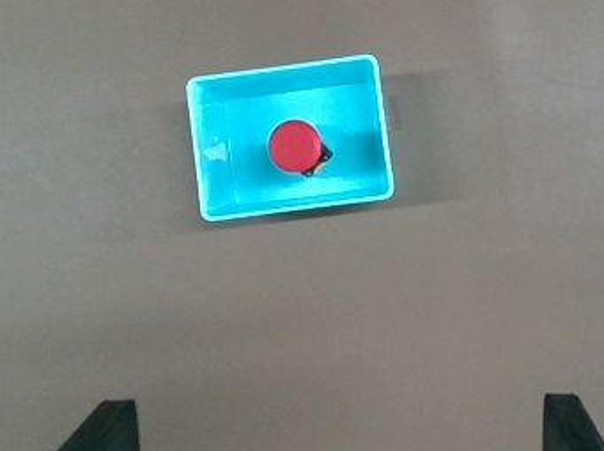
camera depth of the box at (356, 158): 578 mm.
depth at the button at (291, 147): 500 mm.
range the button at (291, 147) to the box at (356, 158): 90 mm.
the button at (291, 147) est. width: 39 mm.
